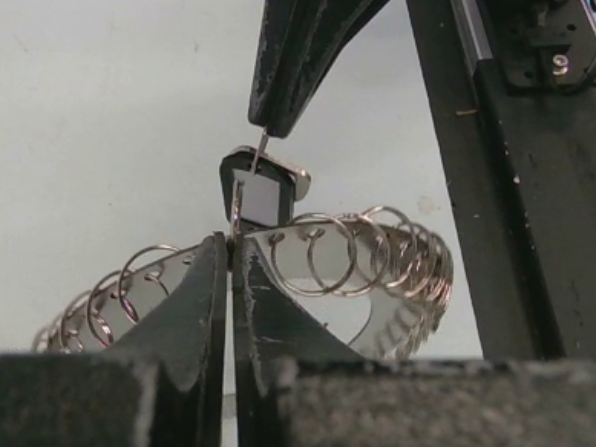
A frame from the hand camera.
What's the distance from my viewpoint to the spot at pixel (92, 19)? Report lengths in inches. Use a full sentence. The camera is separated from the spot at pixel (92, 19) by 17.9 inches.
Depth estimate for the spot at pixel (261, 362), please. Report lengths in inches. Use a full sentence. Relative to the camera, the spot at pixel (261, 362) sits at a depth of 3.1 inches.
Could you tell me how far apart the spot at pixel (435, 51) and the spot at pixel (127, 130) really are? Report lengths in inches. Use a full sentence. Taking depth into account, the spot at pixel (435, 51) and the spot at pixel (127, 130) are 9.3 inches apart.
distance from the spot at pixel (339, 225) to the spot at pixel (317, 42)? Report lengths in inches. Use a full sentence. The spot at pixel (339, 225) and the spot at pixel (317, 42) sit about 2.0 inches from each other.
How much is the distance from the spot at pixel (261, 362) to the spot at pixel (129, 28)? Report lengths in inches. Use a full sentence. The straight-line distance between the spot at pixel (261, 362) and the spot at pixel (129, 28) is 16.9 inches.
Where along the depth axis is the spot at pixel (339, 225), counting from the camera? Report lengths in inches. Use a full sentence. From the lens, the spot at pixel (339, 225) is about 6.3 inches away.
What's the depth of the spot at pixel (317, 42) in this frame? Report lengths in inches. Answer in a sentence. The distance from the camera to the spot at pixel (317, 42) comes out to 5.0 inches.
From this vantage point, how far off is the spot at pixel (127, 130)? Report lengths in inches. Use a full sentence. The z-distance from the camera to the spot at pixel (127, 130) is 16.0 inches.
